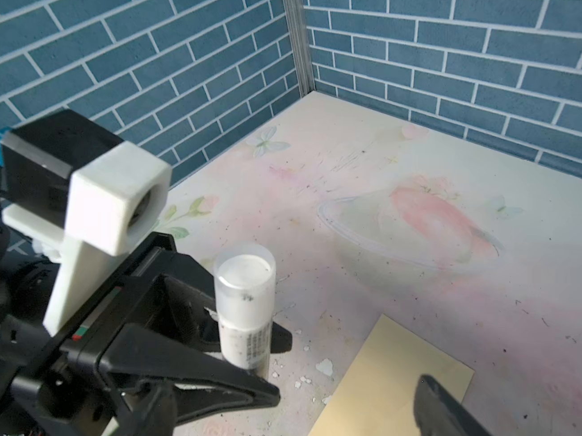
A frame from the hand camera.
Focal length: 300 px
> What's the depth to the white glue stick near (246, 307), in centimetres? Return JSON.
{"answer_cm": 11.9}
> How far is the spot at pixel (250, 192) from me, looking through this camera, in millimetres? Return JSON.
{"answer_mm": 600}
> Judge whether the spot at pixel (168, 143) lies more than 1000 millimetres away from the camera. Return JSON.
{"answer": false}
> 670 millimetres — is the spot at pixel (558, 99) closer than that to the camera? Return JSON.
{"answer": true}
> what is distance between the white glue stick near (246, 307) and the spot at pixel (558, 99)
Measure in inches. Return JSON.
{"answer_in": 22.4}
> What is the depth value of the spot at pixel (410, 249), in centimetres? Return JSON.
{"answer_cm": 44.4}
